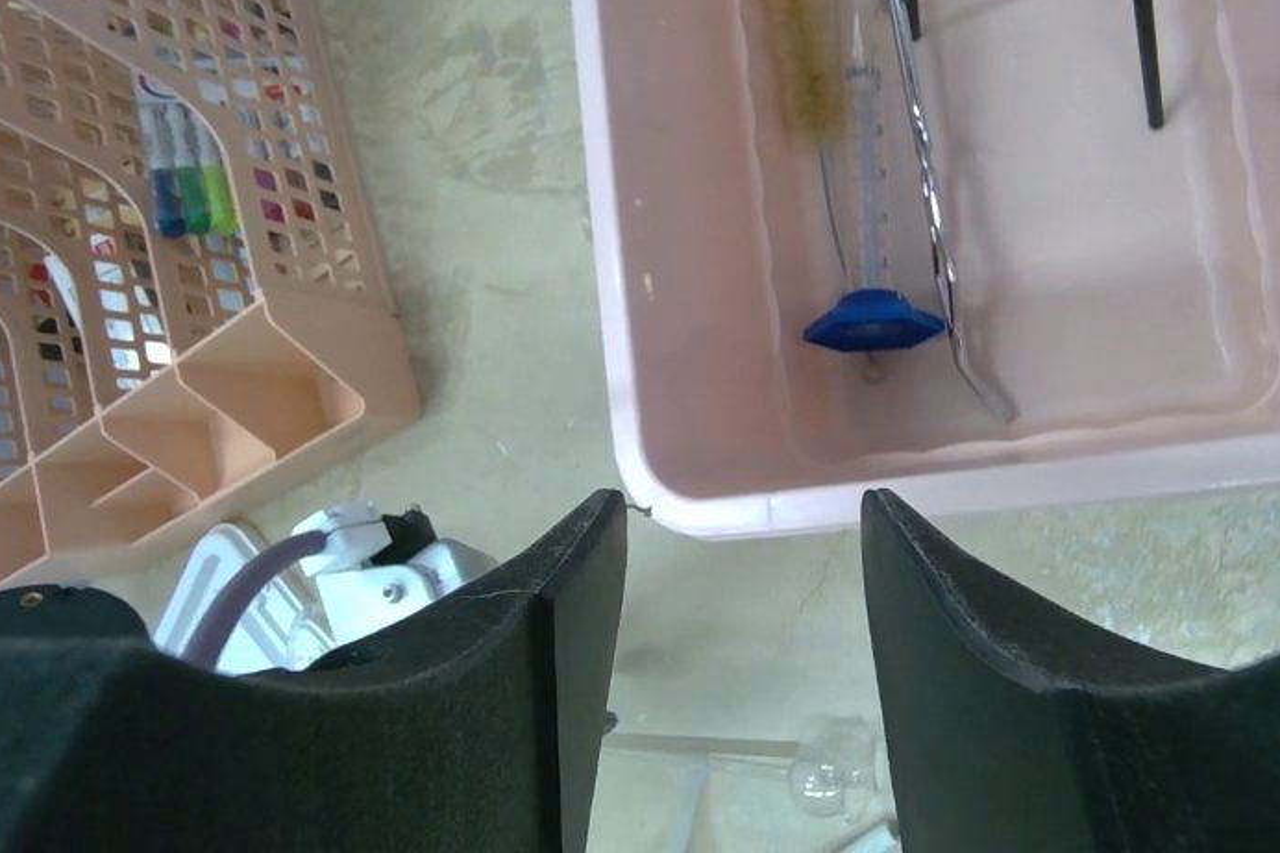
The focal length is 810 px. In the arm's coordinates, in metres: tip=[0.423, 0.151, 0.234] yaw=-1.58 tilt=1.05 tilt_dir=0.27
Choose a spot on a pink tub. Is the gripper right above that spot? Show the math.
Pink tub: pixel (1218, 298)
Spot straight below the gripper: (969, 499)
Offset right in the image ≈ 0.097 m
Offset up in the image ≈ 0.076 m
Image right, in the arm's axes = (cos(yaw), sin(yaw)) = (cos(-1.58), sin(-1.58)) = (-0.009, -1.000)
Image up, in the arm's axes = (-sin(yaw), cos(yaw)) = (1.000, -0.009)
Move = offset right * image right + offset up * image up = 0.097 * (-0.009, -1.000) + 0.076 * (1.000, -0.009) = (0.075, -0.098) m
Target = tip + move = (0.423, 0.151) + (0.075, -0.098) = (0.498, 0.053) m
Distance to move = sqrt(0.075^2 + (-0.098)^2) = 0.123 m
Lined up (within 0.02 m)? 0.123 >= 0.02, so no
